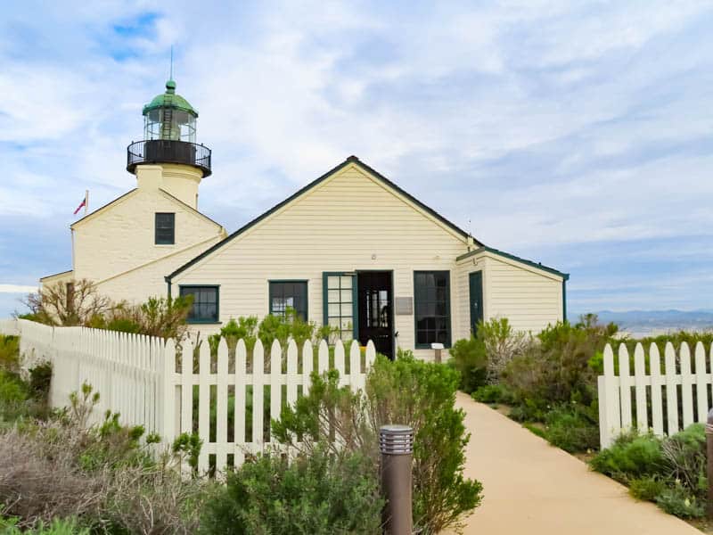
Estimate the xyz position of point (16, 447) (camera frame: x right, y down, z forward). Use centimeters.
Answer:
(-253, 134, 463)

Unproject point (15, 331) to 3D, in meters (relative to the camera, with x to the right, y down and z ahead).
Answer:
(-9.69, 1.81, 17.67)

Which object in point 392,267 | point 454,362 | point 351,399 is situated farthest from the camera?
point 392,267

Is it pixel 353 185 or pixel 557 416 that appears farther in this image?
pixel 353 185

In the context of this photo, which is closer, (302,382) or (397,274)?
(302,382)

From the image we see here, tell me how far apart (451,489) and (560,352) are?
514 cm

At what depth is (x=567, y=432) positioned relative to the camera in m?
7.30

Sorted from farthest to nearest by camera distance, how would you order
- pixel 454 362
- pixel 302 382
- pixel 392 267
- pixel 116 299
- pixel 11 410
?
pixel 116 299
pixel 392 267
pixel 454 362
pixel 11 410
pixel 302 382

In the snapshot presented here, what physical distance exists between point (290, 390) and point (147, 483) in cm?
146

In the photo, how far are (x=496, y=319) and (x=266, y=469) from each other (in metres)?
11.3

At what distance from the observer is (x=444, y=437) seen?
4266 mm

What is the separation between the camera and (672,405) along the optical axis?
21.5 feet

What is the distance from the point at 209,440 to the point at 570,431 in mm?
4172

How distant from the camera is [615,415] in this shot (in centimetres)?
650

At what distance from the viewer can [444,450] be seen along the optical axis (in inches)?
168

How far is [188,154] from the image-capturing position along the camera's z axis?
2608 cm

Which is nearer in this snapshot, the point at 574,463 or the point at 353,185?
the point at 574,463

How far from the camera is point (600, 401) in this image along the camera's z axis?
6.55m

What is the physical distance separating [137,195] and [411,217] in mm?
11401

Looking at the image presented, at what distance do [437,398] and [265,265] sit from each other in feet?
37.0

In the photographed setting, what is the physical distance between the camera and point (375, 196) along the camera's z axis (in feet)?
51.9

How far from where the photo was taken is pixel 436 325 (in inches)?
617

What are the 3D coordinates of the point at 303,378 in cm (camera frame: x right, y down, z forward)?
(-49, 103, 575)
